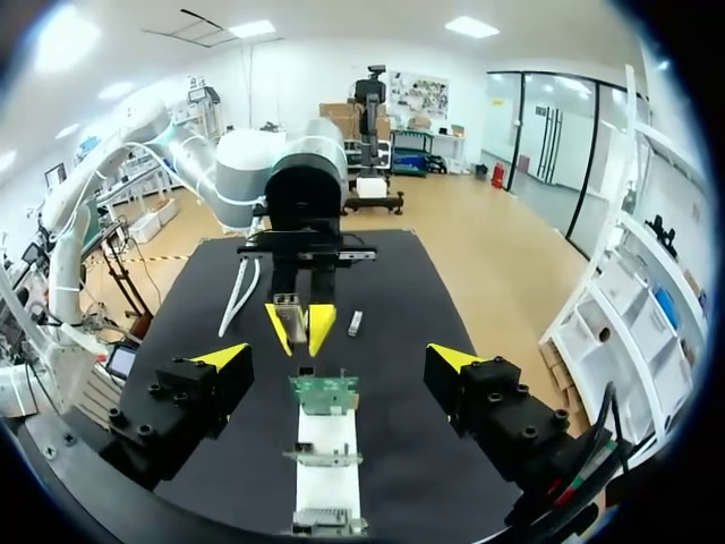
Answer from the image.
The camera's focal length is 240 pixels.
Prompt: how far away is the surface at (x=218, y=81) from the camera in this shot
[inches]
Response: 106.0

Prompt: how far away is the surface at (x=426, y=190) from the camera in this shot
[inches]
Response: 122.4

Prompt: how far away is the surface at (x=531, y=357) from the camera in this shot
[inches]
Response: 41.5

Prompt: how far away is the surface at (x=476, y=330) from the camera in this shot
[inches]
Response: 50.7

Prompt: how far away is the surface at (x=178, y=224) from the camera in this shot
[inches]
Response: 96.4

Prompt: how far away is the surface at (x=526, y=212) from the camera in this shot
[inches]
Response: 107.0

